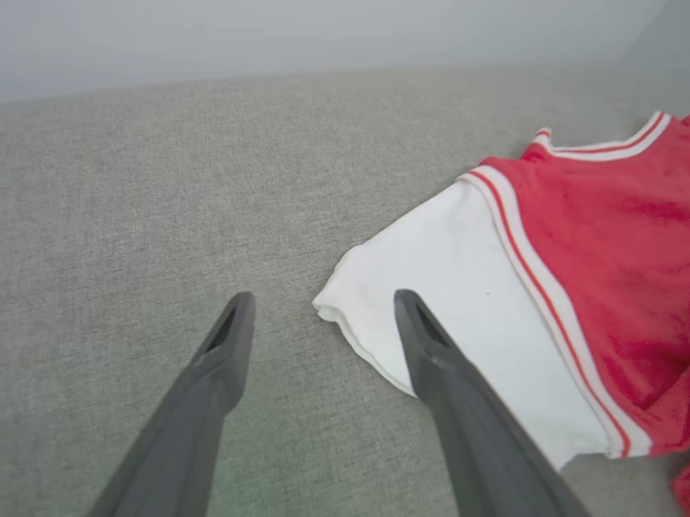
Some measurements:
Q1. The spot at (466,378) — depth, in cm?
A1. 7.5 centimeters.

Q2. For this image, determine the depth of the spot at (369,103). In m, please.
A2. 0.268 meters.

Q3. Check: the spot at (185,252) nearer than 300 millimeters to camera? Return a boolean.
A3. True

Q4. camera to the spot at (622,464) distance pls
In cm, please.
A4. 16.9 centimeters.

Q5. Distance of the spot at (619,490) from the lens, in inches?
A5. 6.5 inches.

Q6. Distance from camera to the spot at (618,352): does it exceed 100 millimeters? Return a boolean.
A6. True

